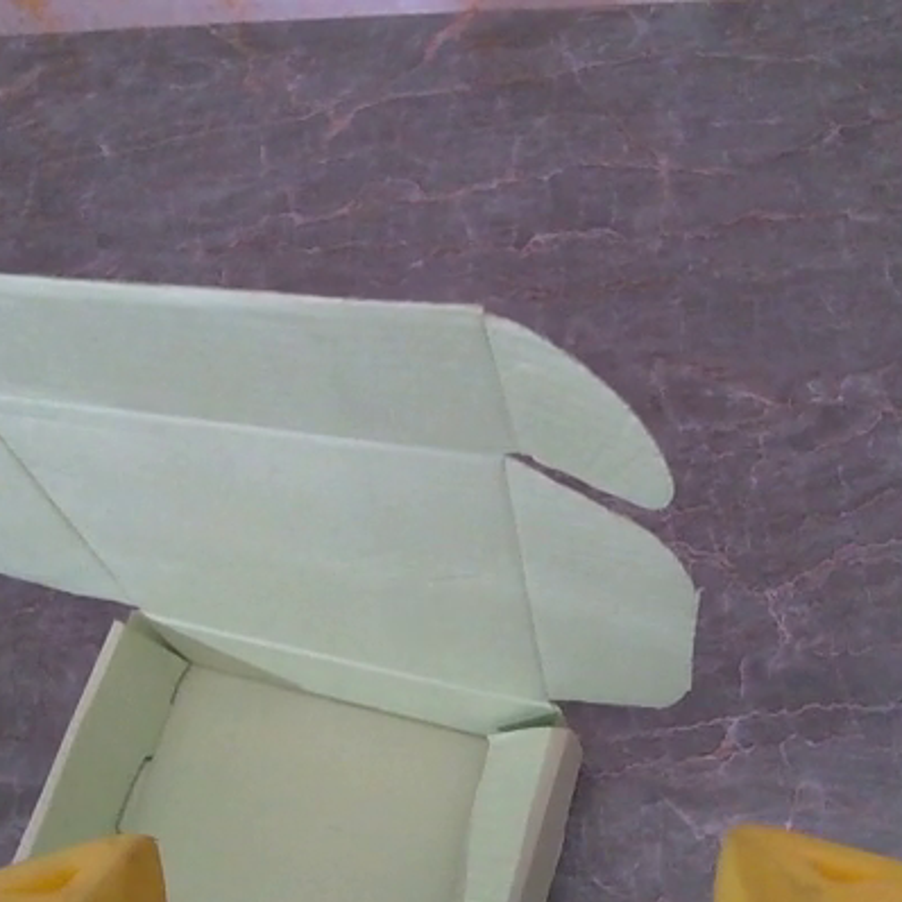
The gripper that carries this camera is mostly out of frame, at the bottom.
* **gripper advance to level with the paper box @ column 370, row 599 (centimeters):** 13.1
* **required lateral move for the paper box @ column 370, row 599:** left
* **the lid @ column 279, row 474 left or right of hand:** left
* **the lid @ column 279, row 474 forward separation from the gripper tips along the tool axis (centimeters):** 11.3
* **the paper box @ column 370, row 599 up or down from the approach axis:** down
